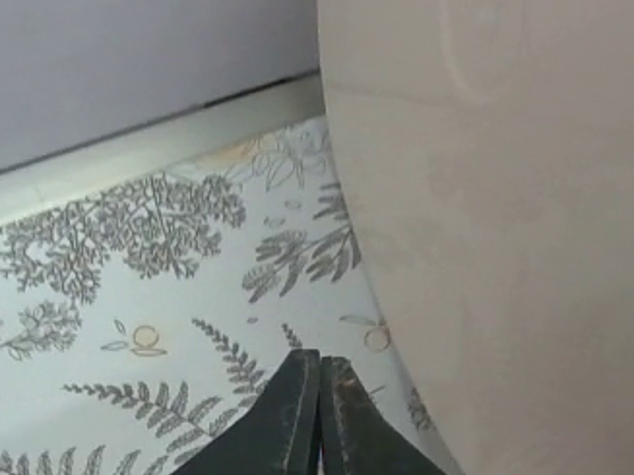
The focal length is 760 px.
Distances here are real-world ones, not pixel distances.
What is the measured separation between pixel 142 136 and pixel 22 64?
2.02 inches

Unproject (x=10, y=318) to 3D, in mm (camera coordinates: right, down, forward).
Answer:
(-92, 25, 229)

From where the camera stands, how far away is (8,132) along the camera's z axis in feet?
0.87

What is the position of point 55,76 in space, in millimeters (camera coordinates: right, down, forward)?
(-88, -54, 260)

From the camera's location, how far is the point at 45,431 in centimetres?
21.2

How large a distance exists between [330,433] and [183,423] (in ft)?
0.43

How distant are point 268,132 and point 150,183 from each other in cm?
5.1

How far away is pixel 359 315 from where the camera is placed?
0.823 ft

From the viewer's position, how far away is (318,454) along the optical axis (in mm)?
96

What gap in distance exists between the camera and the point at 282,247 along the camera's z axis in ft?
0.85

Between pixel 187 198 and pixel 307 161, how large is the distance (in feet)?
0.15

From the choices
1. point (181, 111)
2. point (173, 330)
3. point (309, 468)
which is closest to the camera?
point (309, 468)

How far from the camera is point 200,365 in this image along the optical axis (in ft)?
0.76

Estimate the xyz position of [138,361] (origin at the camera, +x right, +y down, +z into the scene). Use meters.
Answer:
(-0.054, 0.038, 0.228)

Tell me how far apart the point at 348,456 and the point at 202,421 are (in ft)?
0.46

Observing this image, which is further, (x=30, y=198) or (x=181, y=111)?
(x=181, y=111)

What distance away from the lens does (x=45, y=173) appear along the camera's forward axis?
26.8 centimetres

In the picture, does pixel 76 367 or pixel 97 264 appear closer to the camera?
pixel 76 367

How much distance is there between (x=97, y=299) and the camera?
23.7cm

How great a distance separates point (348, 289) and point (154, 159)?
0.09 metres

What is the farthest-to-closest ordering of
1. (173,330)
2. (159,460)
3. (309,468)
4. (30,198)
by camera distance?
(30,198) > (173,330) > (159,460) > (309,468)

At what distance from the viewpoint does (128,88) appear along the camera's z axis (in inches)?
11.11
